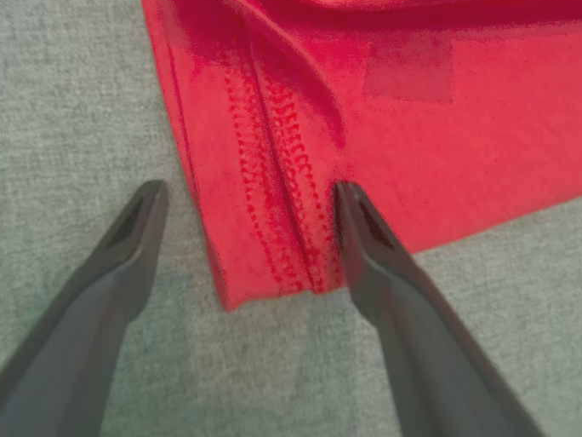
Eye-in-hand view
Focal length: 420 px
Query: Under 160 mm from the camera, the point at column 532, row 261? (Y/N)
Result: Y
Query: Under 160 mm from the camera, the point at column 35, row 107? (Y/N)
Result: Y
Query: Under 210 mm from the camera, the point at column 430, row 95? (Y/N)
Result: Y
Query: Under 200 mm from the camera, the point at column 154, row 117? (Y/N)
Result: Y
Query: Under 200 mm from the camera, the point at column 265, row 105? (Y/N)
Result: Y
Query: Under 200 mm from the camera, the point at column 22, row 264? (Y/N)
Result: Y
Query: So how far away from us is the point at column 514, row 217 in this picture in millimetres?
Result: 127 mm
